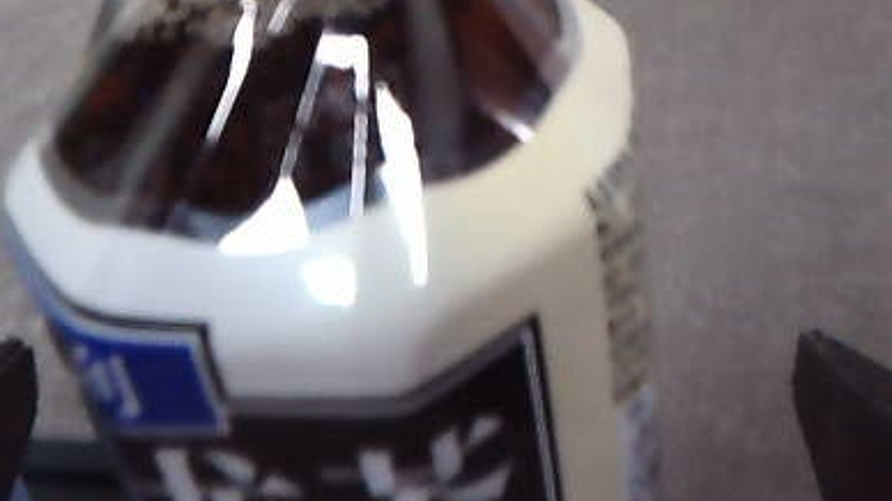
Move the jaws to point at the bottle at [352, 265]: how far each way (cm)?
0.6 left and 3.1 up
